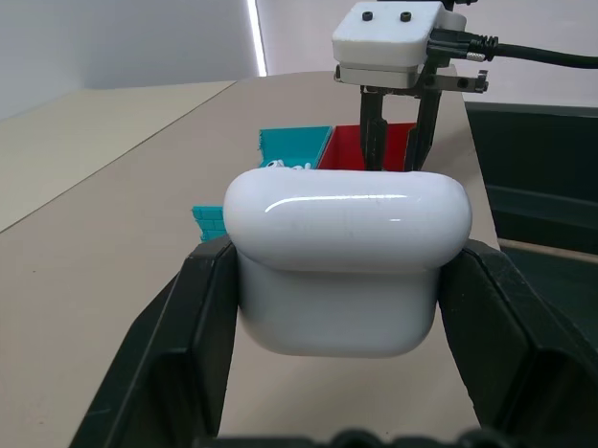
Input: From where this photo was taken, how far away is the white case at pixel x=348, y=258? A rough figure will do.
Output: It's 7 centimeters away.
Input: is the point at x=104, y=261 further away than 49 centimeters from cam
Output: No.
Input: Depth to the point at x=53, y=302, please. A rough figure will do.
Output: I'd estimate 23 centimeters.
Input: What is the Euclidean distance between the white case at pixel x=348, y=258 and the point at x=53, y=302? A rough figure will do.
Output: Best guess: 23 centimeters.
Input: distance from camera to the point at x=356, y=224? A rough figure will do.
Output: Estimated at 7 centimeters.
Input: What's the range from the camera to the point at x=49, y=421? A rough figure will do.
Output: The camera is 16 centimeters from the point at x=49, y=421.
